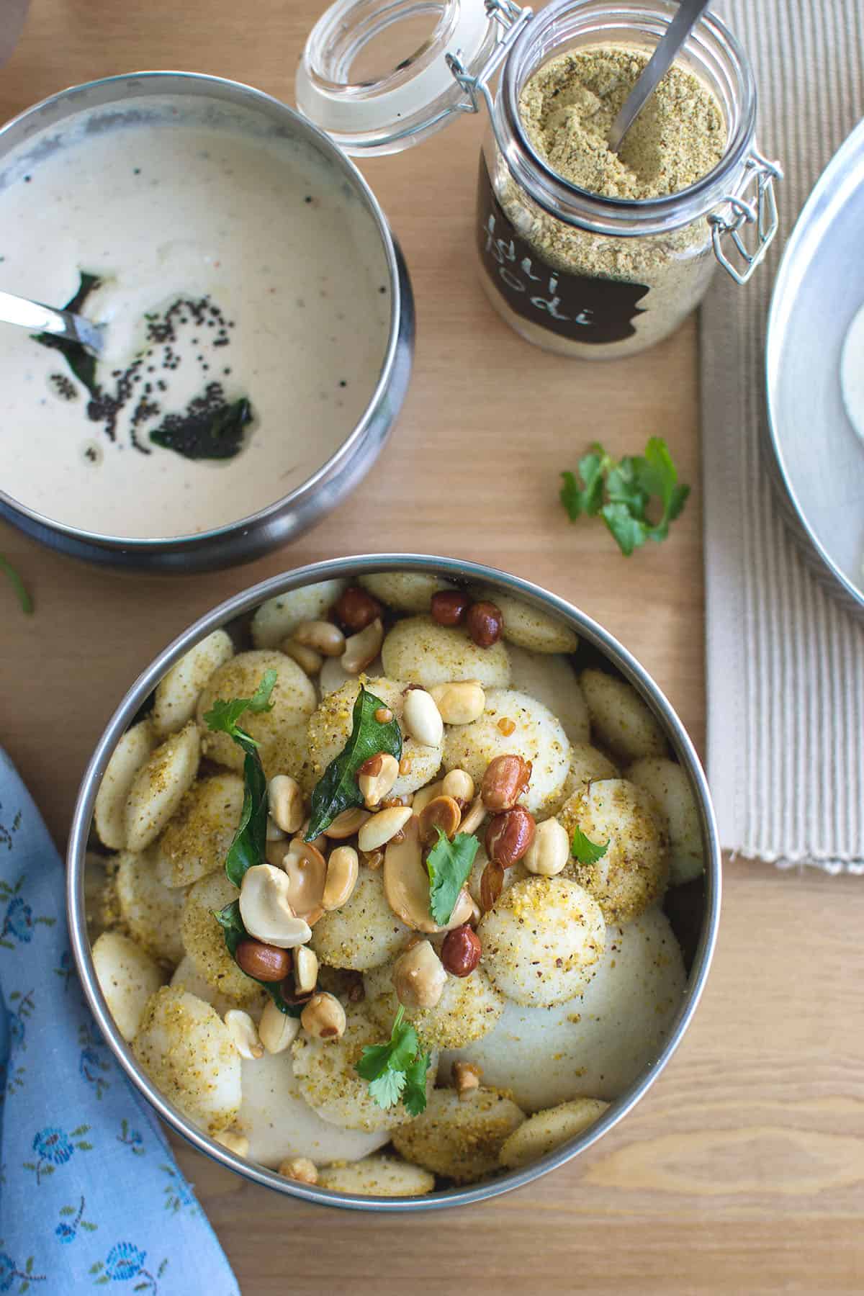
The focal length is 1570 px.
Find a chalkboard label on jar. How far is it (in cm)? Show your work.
Location: (551, 283)
Edge pixels: (478, 226), (626, 337)
Size in pixels = √((626 - 478)² + (337 - 226)²) = 185 px
Real size ≈ 5.5 cm
Depth = focal length · real size / size in pixels = 1570 · 5.5 / 185 = 46.7 cm
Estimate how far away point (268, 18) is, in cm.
52.7
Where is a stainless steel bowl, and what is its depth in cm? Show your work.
Location: (684, 916)
Edge pixels: (73, 839), (716, 885)
Size in pixels = √((716 - 73)² + (885 - 839)²) = 645 px
Real size ≈ 18.2 cm
Depth = focal length · real size / size in pixels = 1570 · 18.2 / 645 = 44.3 cm
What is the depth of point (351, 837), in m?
0.454
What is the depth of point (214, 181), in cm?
51.7
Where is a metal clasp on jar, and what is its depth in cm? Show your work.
Location: (747, 217)
Edge pixels: (732, 278), (766, 158)
Size in pixels = √((766 - 732)² + (278 - 158)²) = 125 px
Real size ≈ 3.5 cm
Depth = focal length · real size / size in pixels = 1570 · 3.5 / 125 = 44.0 cm
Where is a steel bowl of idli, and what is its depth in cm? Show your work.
Location: (530, 933)
Edge pixels: (240, 1172), (556, 596)
Size in pixels = √((556 - 240)² + (1172 - 596)²) = 657 px
Real size ≈ 19.1 cm
Depth = focal length · real size / size in pixels = 1570 · 19.1 / 657 = 45.6 cm
